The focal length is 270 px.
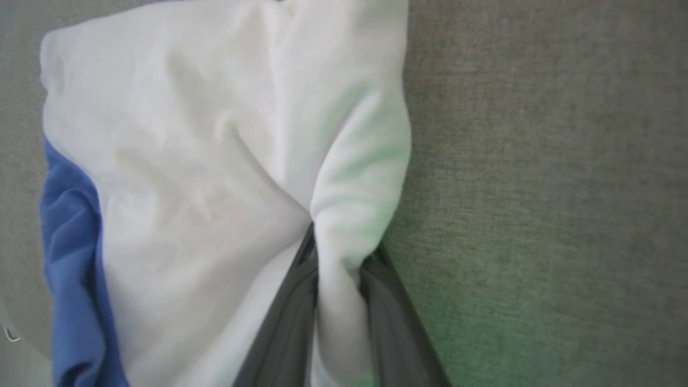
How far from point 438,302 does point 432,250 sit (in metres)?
0.018

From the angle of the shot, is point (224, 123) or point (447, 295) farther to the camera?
point (224, 123)

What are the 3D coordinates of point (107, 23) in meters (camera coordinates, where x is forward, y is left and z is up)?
(0.146, 0.136, 0.097)

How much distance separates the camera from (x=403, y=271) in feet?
0.318

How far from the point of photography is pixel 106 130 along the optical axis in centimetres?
14.3

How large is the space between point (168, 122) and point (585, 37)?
0.547ft

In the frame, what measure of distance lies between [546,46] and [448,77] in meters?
0.031

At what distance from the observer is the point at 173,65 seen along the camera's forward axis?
122mm

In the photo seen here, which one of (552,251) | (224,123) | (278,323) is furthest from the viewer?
(224,123)

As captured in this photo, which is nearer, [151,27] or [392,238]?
[392,238]

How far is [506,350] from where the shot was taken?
0.279 ft

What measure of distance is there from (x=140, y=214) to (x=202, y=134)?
2.04 inches

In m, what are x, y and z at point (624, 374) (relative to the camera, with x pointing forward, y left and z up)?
(0.073, -0.085, -0.055)

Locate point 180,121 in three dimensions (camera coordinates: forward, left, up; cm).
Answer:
(12.3, 7.5, 3.3)

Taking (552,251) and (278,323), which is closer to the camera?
(278,323)

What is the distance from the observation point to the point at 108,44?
0.474ft

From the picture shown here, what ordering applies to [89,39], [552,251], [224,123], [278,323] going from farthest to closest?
[89,39], [224,123], [552,251], [278,323]

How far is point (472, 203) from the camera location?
0.298 ft

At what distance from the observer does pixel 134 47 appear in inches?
5.40

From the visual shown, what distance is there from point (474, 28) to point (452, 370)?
0.118 meters

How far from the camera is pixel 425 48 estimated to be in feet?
0.312

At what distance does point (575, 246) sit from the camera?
0.080 m

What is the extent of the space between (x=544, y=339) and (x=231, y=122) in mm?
142
